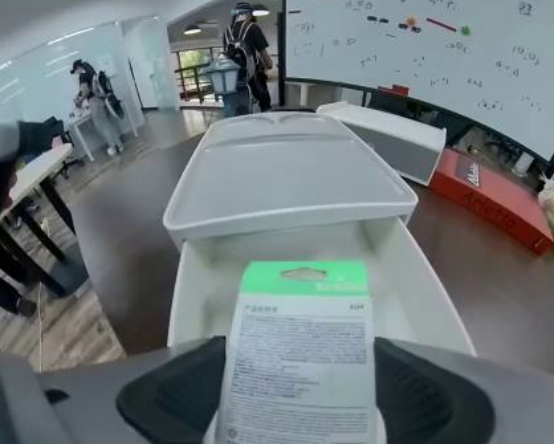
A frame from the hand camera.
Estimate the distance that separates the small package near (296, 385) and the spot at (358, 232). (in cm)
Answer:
Approx. 16.7 centimeters.
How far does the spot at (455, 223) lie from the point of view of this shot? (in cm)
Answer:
Approx. 23.3 centimeters.
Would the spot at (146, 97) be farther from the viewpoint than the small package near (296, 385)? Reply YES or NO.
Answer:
YES.
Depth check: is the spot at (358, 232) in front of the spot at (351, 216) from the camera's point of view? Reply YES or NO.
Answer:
NO.
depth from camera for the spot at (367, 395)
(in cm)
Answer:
Approx. 6.0 centimeters.
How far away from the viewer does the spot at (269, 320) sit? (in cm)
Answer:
Approx. 9.0 centimeters.
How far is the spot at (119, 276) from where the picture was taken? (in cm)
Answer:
Approx. 20.1 centimeters.
